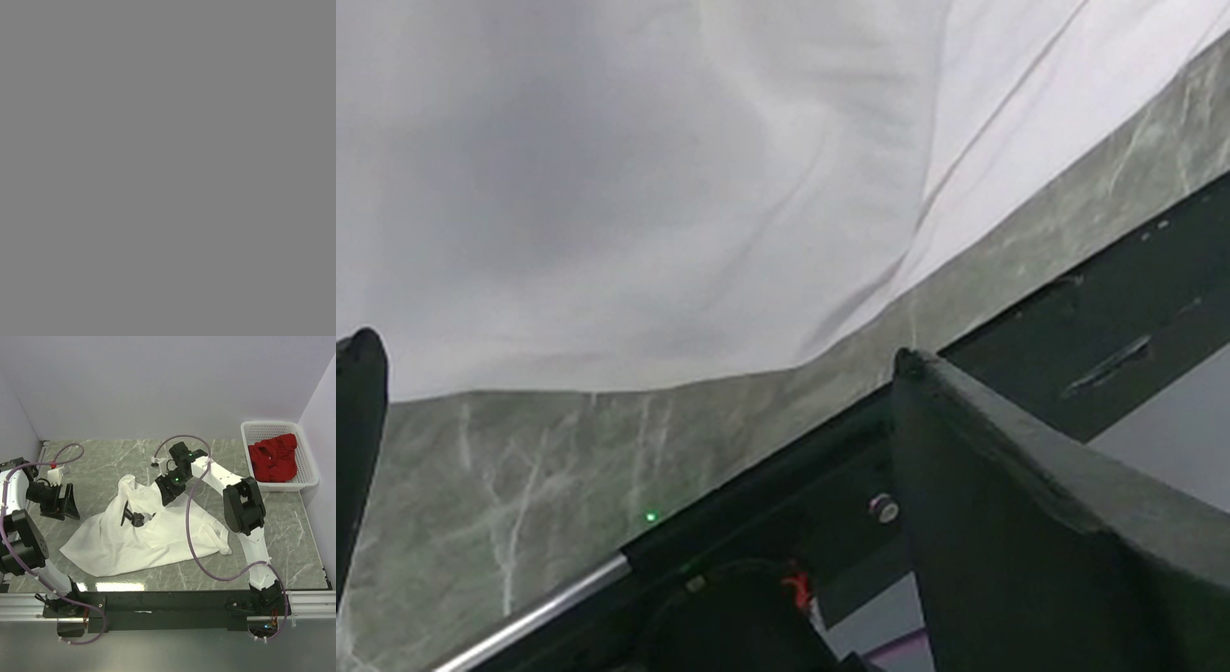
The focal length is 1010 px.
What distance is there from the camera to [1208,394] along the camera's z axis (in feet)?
1.937

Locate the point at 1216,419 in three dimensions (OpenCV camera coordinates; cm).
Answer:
(24.9, 4.6, 61.7)

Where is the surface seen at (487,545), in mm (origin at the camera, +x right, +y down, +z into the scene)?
(-101, 71, 340)

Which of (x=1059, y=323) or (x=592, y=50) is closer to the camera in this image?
(x=592, y=50)

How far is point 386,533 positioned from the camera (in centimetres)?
31.2

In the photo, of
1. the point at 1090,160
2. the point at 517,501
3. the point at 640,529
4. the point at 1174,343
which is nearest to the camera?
the point at 517,501

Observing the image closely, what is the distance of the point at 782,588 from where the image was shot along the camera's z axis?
1.355 ft

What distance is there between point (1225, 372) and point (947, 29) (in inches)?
13.47

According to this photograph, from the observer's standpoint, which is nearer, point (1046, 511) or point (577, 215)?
point (1046, 511)

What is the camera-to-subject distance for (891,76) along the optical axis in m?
0.323

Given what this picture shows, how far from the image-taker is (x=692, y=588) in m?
0.393

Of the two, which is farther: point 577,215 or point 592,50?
point 577,215

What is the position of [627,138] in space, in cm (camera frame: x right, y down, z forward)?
(-4.4, -5.6, 28.0)

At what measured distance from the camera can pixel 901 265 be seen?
0.379 m

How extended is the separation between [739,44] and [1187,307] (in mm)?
319

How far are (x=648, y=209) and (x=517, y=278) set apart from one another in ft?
0.145

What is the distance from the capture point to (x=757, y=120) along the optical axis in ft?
0.990

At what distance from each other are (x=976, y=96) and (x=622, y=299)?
5.60 inches

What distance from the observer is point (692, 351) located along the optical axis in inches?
13.51

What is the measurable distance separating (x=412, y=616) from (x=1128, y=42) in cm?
32.5

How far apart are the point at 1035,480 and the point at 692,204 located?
220 mm

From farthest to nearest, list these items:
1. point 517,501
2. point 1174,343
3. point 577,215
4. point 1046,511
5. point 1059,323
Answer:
point 1174,343
point 1059,323
point 517,501
point 577,215
point 1046,511

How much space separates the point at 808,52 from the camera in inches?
11.76
